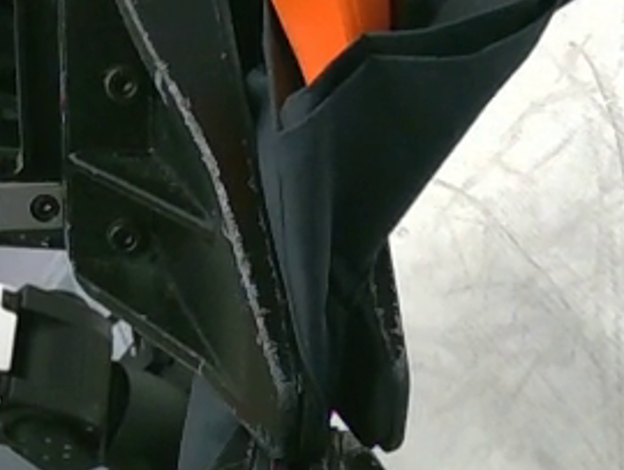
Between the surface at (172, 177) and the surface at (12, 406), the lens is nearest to the surface at (172, 177).
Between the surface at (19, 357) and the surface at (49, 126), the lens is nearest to the surface at (49, 126).
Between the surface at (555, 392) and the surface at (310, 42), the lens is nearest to the surface at (310, 42).
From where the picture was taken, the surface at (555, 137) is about 45.8 centimetres away.
